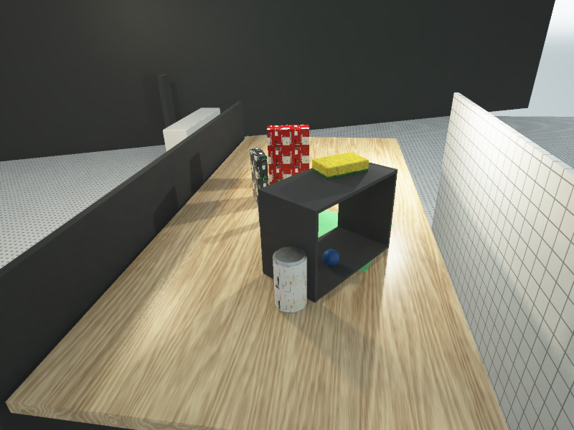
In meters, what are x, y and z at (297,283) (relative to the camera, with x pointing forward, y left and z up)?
(0.739, -0.020, -0.133)

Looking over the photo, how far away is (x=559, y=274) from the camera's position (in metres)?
0.86

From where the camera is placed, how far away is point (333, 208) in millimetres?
1204

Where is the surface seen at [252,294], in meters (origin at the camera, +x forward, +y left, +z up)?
(0.828, 0.075, -0.174)

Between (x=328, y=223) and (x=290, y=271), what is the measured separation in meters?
0.41

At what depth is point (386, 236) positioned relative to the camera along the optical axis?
97.1cm

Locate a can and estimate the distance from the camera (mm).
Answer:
(290, 279), 730 mm

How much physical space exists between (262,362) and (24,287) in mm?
429

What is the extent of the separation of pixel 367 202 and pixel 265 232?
298 mm

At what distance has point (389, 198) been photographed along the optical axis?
0.93 metres

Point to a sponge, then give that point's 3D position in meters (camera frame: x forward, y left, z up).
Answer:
(339, 165), at (0.840, -0.116, 0.108)

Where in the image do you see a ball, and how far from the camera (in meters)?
(331, 257), 0.881 meters

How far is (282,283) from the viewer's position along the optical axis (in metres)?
0.74

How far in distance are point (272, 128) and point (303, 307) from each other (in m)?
0.73

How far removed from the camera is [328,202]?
2.417ft

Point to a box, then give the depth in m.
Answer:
(258, 170), 1.172 m

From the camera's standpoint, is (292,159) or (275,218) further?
(292,159)

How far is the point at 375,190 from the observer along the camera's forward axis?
3.102 feet

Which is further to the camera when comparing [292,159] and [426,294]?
[292,159]

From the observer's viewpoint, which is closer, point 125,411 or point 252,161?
point 125,411

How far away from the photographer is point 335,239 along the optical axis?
1.02 meters
